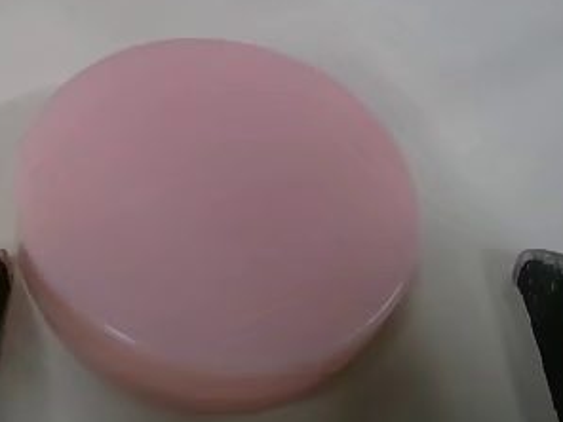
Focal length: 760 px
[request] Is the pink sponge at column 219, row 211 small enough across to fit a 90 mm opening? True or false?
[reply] True
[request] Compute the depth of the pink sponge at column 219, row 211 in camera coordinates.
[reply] The pink sponge at column 219, row 211 sits about 0.093 m away.
